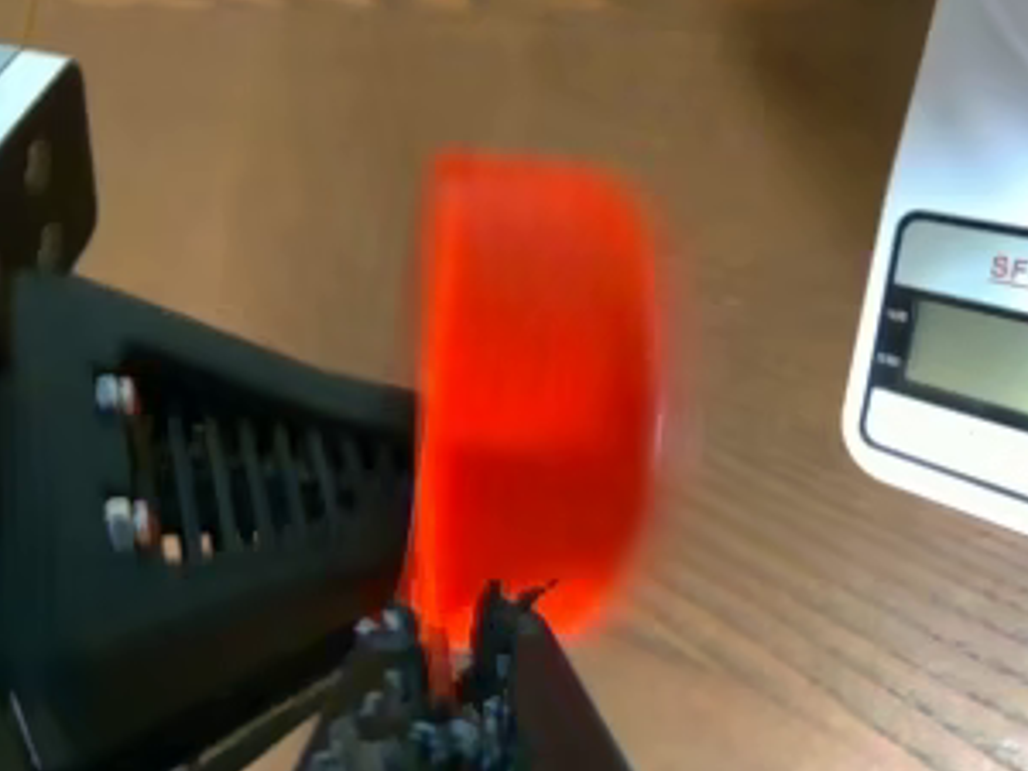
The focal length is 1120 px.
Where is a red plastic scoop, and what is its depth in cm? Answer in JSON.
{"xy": [539, 268], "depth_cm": 11.8}
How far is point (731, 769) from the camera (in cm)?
29.1
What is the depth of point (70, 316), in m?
0.15
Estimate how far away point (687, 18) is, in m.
0.33
